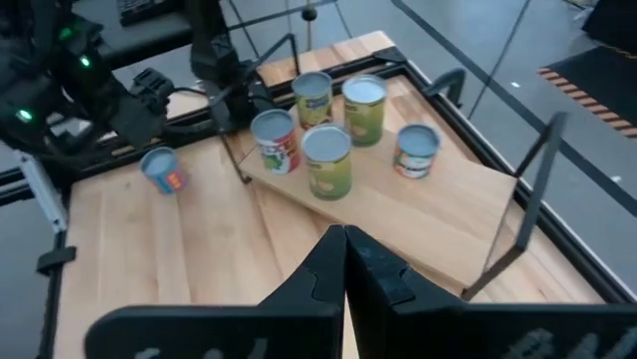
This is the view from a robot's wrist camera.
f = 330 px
1. Does a push to the left in the image carry the green-sided can @ [363, 88] away from or toward the bluish-topped can @ [162, 171]?
toward
2. For a grab at the centre of this view, which way would the grab be too far relative to the bluish-topped can @ [162, 171], right or left?
right
